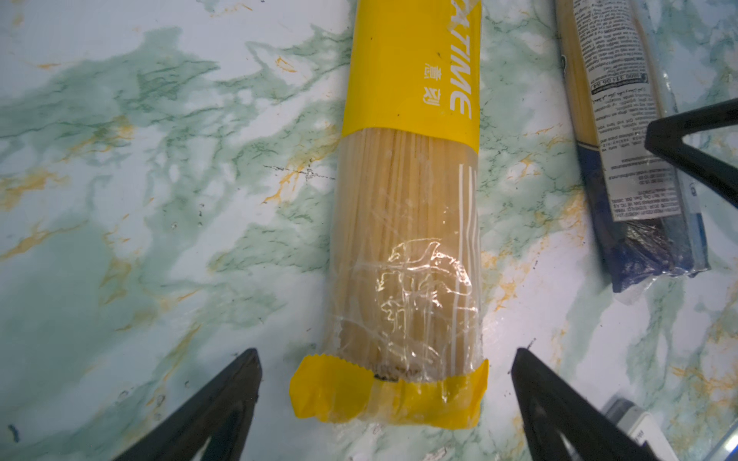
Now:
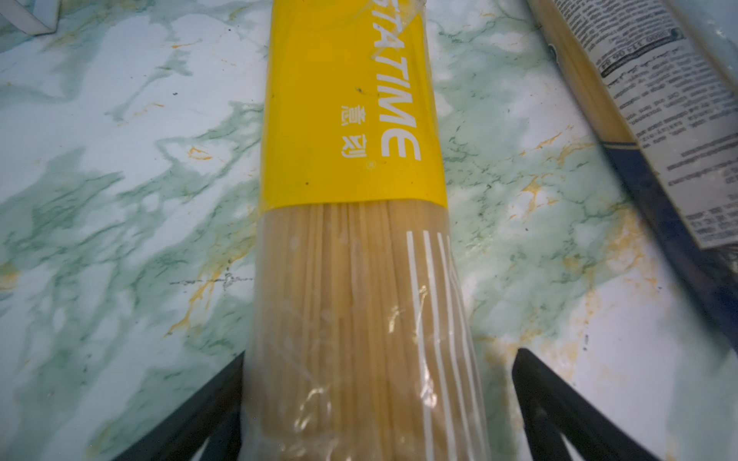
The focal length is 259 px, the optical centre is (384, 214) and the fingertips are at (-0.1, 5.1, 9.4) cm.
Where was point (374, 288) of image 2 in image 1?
[437, 193]
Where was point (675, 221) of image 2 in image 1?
[605, 202]
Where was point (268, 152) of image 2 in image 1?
[367, 83]
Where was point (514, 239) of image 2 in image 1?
[508, 192]
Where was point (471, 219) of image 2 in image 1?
[483, 172]
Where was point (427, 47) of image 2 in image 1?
[480, 30]
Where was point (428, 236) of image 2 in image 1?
[471, 170]
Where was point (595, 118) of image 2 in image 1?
[578, 122]
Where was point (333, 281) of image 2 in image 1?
[412, 183]
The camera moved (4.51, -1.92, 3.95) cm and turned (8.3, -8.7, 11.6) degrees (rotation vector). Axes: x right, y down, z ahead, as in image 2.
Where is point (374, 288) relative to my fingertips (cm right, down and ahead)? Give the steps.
Same point in image 1: (437, 193)
Lens distortion: small
Without the rotation = (437, 193) rotated by (-8.3, 8.7, -11.6) degrees = (477, 216)
Parallax in x = 477 - 374 = 103 px
Pixels from centre = 477 - 384 = 93 px
Depth = (focal length * move right - pixels from centre * move ahead) / parallax = (259 * 4.51 - 93 * 3.95) / 103 = (1168.09 - 367.35) / 103 = 800.74 / 103 = 7.8 cm
Right of the camera = (x - centre x) * depth / focal length = (374 - 384) * 7.8 / 259 = -0.3 cm
Down from the camera = (y - centre y) * depth / focal length = (288 - 214) * 7.8 / 259 = 2.2 cm
From the fingertips = (right, down, depth) - fingertips = (-0.3, 2.2, 7.8) - (-0.1, 5.1, 9.4) = (-0.2, -2.9, -1.6) cm
Is that point where the fingertips would close? no
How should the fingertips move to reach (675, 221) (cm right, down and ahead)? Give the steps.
Same point in image 1: (605, 202)
Lens distortion: small
Without the rotation = (605, 202) rotated by (-8.3, 8.7, -11.6) degrees = (676, 185)
Parallax in y = 185 - 221 = -36 px
Pixels from centre = 185 - 214 = -29 px
Depth = (focal length * move down - pixels from centre * move ahead) / parallax = (259 * (-1.92) - (-29) * 3.95) / (-36) = (-497.28 - (-114.55)) / (-36) = -382.73 / (-36) = 10.6 cm
Right of the camera = (x - centre x) * depth / focal length = (675 - 384) * 10.6 / 259 = 11.9 cm
Down from the camera = (y - centre y) * depth / focal length = (221 - 214) * 10.6 / 259 = 0.3 cm
From the fingertips = (right, down, depth) - fingertips = (11.9, 0.3, 10.6) - (-0.1, 5.1, 9.4) = (12.0, -4.8, 1.2) cm
Is that point where the fingertips would close? no
